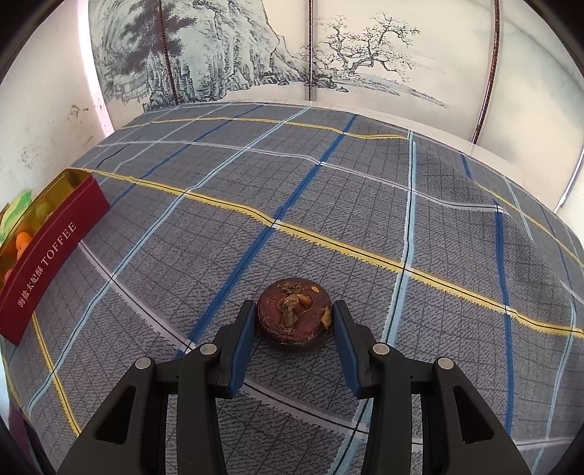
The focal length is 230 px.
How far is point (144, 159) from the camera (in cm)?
28.0
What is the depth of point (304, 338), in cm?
10.1
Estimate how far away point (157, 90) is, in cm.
57.9
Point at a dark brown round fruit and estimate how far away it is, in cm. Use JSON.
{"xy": [295, 319], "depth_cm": 10.6}
